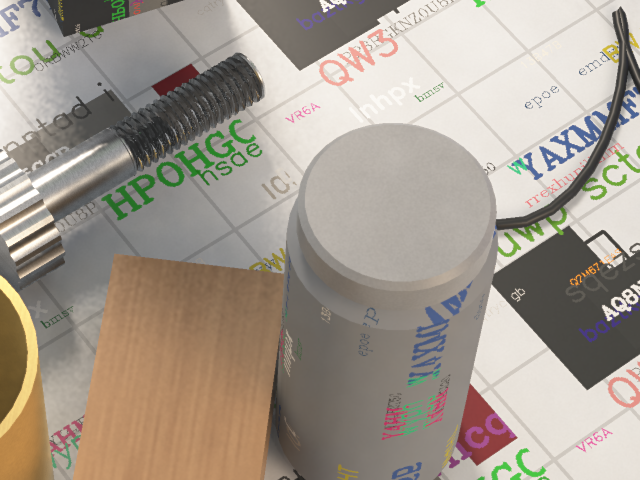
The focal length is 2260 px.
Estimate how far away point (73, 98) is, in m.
0.84
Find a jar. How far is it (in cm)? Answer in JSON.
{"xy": [383, 304], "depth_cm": 64.5}
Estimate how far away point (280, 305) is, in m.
0.75
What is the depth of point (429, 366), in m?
0.68
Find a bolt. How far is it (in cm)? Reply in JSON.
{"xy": [110, 164], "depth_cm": 78.8}
